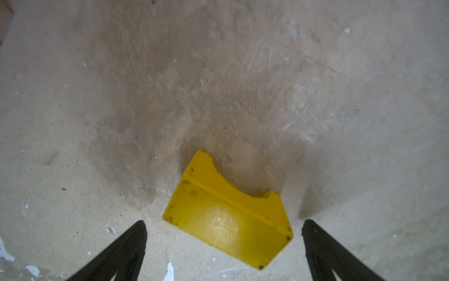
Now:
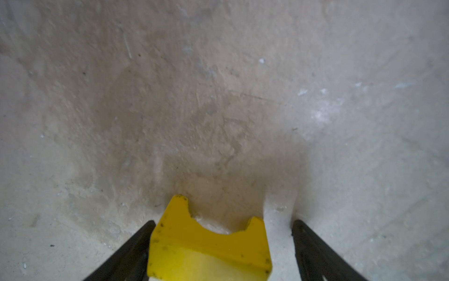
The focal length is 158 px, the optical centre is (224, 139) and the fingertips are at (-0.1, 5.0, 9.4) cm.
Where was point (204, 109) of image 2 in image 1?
[273, 70]
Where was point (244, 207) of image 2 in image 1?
[281, 182]
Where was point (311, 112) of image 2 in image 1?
[379, 96]
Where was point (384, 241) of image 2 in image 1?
[406, 239]
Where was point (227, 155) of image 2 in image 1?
[282, 125]
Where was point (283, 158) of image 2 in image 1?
[337, 139]
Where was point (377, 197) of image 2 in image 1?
[413, 194]
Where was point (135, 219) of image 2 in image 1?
[164, 176]
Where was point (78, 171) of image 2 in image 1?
[116, 112]
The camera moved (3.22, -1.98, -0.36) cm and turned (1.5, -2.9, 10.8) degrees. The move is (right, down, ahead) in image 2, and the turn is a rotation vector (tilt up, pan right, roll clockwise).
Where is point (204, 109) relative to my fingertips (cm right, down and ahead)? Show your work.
Match in image 1: (273, 70)
Lens distortion: small
Corrected for the turn = (273, 70) rotated by (-1.5, 2.9, -10.8) degrees = (268, 65)
Shift in x = 268 - 204 = 64 px
Pixels from centre = 268 - 224 = 44 px
Depth = (focal length · move right - pixels from centre · move ahead) / shift = (158 · 3.22 - 44 · (-0.36)) / 64 = (508.76 - (-15.84)) / 64 = 524.6 / 64 = 8.2 cm
Right of the camera = (x - centre x) · depth / focal length = (204 - 224) · 8.2 / 158 = -1.0 cm
Down from the camera = (y - centre y) · depth / focal length = (109 - 139) · 8.2 / 158 = -1.6 cm
Offset = (right, down, depth) - fingertips = (-1.0, -1.6, 8.2) - (-0.1, 5.0, 9.4) = (-0.9, -6.6, -1.2) cm
Between the fingers? no
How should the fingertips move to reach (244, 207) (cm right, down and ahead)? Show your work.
Match in image 1: (281, 182)
Lens distortion: small
Corrected for the turn = (281, 182) rotated by (-1.5, 2.9, -10.8) degrees = (298, 175)
Shift in x = 298 - 244 = 54 px
Pixels from centre = 298 - 224 = 74 px
Depth = (focal length · move right - pixels from centre · move ahead) / shift = (158 · 3.22 - 74 · (-0.36)) / 54 = (508.76 - (-26.64)) / 54 = 535.4 / 54 = 9.9 cm
Right of the camera ≈ 1.3 cm
Down from the camera ≈ 4.0 cm
Offset = (right, down, depth) - fingertips = (1.3, 4.0, 9.9) - (-0.1, 5.0, 9.4) = (1.4, -1.0, 0.5) cm
Between the fingers? maybe
